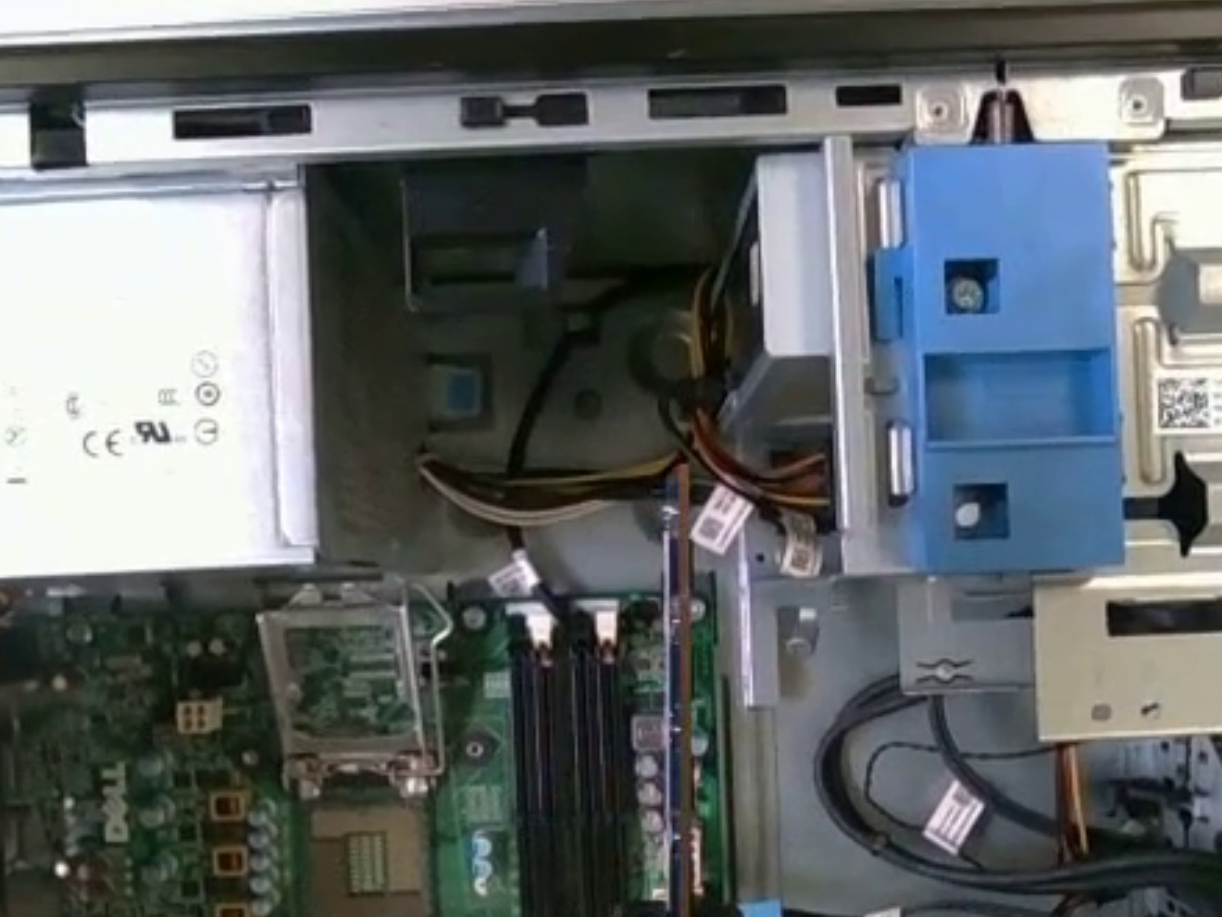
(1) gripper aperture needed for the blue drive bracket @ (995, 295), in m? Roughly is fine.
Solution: 0.04 m.
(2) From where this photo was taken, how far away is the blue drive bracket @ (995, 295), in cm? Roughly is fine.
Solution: 21 cm.
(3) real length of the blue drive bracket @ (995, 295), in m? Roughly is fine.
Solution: 0.08 m.
